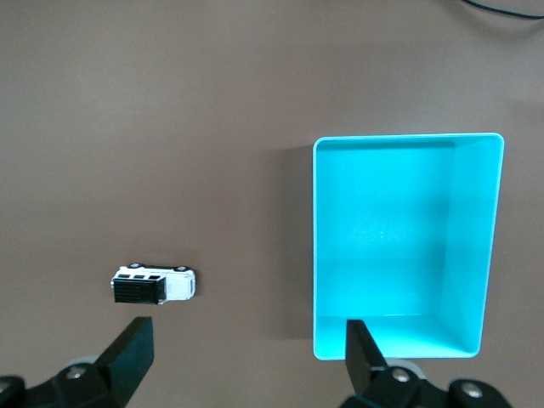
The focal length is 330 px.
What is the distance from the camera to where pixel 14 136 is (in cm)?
51.8

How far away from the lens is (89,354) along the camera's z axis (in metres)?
0.60

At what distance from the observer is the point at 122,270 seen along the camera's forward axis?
0.54 meters

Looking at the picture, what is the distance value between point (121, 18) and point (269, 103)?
24.8 centimetres

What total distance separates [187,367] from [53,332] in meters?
0.25

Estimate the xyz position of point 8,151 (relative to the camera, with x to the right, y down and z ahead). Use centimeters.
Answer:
(-42.6, -8.6, 52.3)

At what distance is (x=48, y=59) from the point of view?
493mm

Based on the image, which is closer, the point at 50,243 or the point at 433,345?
the point at 433,345

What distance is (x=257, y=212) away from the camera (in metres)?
0.54

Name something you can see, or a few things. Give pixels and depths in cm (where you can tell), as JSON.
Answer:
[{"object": "bin", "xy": [320, 256]}, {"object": "jeep", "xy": [155, 285], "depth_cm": 51.2}]

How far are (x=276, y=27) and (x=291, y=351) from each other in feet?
1.75

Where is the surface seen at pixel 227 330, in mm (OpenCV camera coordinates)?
(-83, 222, 583)

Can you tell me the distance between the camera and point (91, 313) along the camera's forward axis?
1.908 feet

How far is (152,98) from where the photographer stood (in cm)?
50.2

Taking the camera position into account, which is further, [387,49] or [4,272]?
[4,272]

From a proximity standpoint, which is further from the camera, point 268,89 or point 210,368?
point 210,368

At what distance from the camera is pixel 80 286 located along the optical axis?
1.873 feet

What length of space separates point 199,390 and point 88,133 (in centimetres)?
49.4
